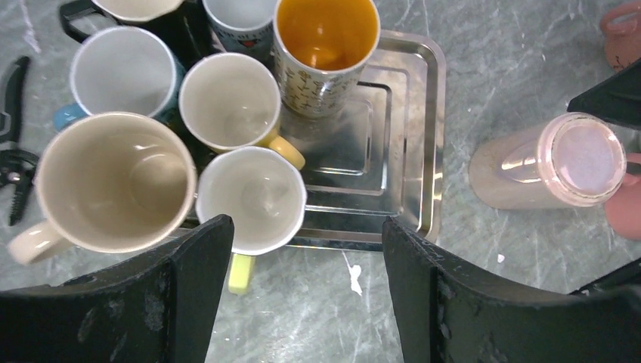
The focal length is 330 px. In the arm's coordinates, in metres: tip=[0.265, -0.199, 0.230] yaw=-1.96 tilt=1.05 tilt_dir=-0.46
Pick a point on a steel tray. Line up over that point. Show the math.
Steel tray: at (370, 149)
Going straight down, the gripper lands at: (294, 226)
Offset right in the image ≈ 0.092 m
Offset up in the image ≈ 0.093 m
Image right, in the arm's axes = (cos(yaw), sin(yaw)) = (cos(-1.96), sin(-1.96)) = (-0.379, -0.925)
Image up, in the arm's axes = (-sin(yaw), cos(yaw)) = (0.925, -0.379)
Move = offset right × image right + offset up × image up = 0.092 × (-0.379, -0.925) + 0.093 × (0.925, -0.379) = (0.051, -0.120) m
Goal = tip + move = (0.265, -0.199) + (0.051, -0.120) = (0.316, -0.319) m
Distance to move = √(0.051² + (-0.120)²) = 0.130 m
Lined up before moving (within 0.02 m)? 0.130 ≥ 0.02, so no
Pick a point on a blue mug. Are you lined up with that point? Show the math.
Blue mug: at (128, 71)
Going straight down, the gripper lands at: (294, 226)
Offset right in the image ≈ -0.146 m
Offset up in the image ≈ 0.132 m
Image right, in the arm's axes = (cos(yaw), sin(yaw)) = (cos(-1.96), sin(-1.96)) = (-0.379, -0.925)
Image up, in the arm's axes = (-sin(yaw), cos(yaw)) = (0.925, -0.379)
Move = offset right × image right + offset up × image up = -0.146 × (-0.379, -0.925) + 0.132 × (0.925, -0.379) = (0.177, 0.085) m
Goal = tip + move = (0.265, -0.199) + (0.177, 0.085) = (0.442, -0.114) m
Distance to move = √(0.177² + 0.085²) = 0.196 m
Lined up (within 0.02 m)? 0.196 ≥ 0.02, so no
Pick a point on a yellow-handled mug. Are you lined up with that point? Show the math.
Yellow-handled mug: at (230, 94)
Going straight down, the gripper lands at: (294, 226)
Offset right in the image ≈ -0.061 m
Offset up in the image ≈ 0.124 m
Image right, in the arm's axes = (cos(yaw), sin(yaw)) = (cos(-1.96), sin(-1.96)) = (-0.379, -0.925)
Image up, in the arm's axes = (-sin(yaw), cos(yaw)) = (0.925, -0.379)
Move = offset right × image right + offset up × image up = -0.061 × (-0.379, -0.925) + 0.124 × (0.925, -0.379) = (0.138, 0.009) m
Goal = tip + move = (0.265, -0.199) + (0.138, 0.009) = (0.403, -0.190) m
Distance to move = √(0.138² + 0.009²) = 0.138 m
Lined up (within 0.02 m)? 0.138 ≥ 0.02, so no
